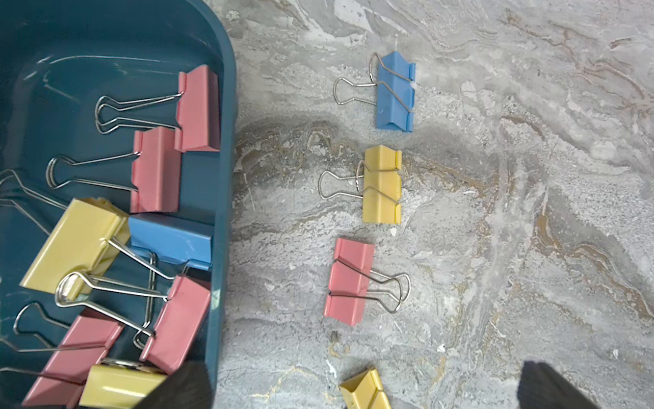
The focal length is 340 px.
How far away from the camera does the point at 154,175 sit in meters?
0.230

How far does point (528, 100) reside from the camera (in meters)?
0.261

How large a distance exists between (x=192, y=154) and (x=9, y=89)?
0.379 ft

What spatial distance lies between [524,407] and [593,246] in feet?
0.753

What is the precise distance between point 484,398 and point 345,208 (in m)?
0.167

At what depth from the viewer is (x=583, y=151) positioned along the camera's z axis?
0.260 meters

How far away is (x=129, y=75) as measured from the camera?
0.251m

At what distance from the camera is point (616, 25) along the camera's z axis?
267mm

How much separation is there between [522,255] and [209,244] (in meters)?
0.229

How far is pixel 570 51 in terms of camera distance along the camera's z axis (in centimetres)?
26.4

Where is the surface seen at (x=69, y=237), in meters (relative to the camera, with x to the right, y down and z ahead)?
(-0.145, 0.017, 0.216)

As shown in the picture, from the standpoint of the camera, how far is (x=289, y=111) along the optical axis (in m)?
0.256

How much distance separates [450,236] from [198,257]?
0.585ft

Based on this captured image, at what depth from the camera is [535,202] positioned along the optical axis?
25.7 centimetres

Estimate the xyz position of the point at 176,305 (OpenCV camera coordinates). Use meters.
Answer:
(-0.091, 0.057, 0.228)

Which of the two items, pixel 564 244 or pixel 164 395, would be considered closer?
pixel 164 395

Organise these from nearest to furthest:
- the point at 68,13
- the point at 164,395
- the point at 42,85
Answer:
the point at 164,395 → the point at 68,13 → the point at 42,85

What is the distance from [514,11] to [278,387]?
32.9 centimetres

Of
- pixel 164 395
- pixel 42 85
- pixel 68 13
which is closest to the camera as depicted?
pixel 164 395

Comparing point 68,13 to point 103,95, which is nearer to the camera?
point 68,13

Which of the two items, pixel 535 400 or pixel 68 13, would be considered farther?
pixel 68 13

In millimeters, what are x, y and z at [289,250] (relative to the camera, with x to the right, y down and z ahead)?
(-25, 30, 251)

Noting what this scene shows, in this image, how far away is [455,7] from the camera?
26.3 cm
